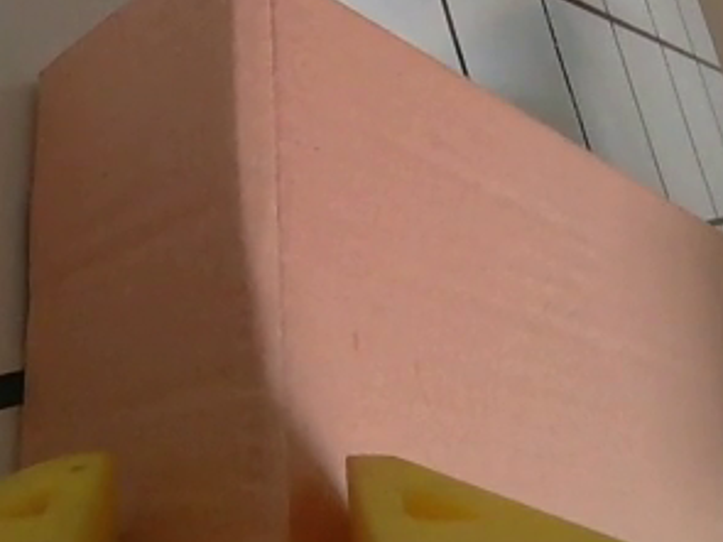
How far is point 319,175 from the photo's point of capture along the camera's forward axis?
0.344 feet

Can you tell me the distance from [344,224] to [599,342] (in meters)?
0.064

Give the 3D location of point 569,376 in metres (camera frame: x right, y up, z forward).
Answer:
(0.029, -0.014, 0.146)

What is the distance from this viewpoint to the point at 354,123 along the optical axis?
0.369 feet

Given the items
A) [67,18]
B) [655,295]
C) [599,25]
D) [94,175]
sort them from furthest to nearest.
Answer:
[599,25]
[655,295]
[67,18]
[94,175]

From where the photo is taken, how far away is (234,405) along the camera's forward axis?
0.090 m

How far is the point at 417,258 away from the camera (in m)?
0.117

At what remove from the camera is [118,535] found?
9.6 cm

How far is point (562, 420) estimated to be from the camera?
14.1 cm

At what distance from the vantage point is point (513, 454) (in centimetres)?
12.8

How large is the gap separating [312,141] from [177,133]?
0.015 meters

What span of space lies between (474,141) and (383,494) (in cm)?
6.5

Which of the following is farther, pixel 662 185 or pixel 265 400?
pixel 662 185

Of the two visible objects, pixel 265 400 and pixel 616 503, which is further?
pixel 616 503

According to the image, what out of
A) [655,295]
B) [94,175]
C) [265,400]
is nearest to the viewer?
[265,400]

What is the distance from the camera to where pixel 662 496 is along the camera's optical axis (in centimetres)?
16.4

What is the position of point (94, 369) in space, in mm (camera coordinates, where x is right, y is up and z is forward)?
(-29, -11, 105)

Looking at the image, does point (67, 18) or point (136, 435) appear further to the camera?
point (67, 18)

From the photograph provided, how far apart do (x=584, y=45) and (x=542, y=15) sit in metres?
0.046

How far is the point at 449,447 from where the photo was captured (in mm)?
115

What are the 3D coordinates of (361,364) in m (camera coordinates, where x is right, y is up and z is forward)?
(0.000, -0.009, 0.103)
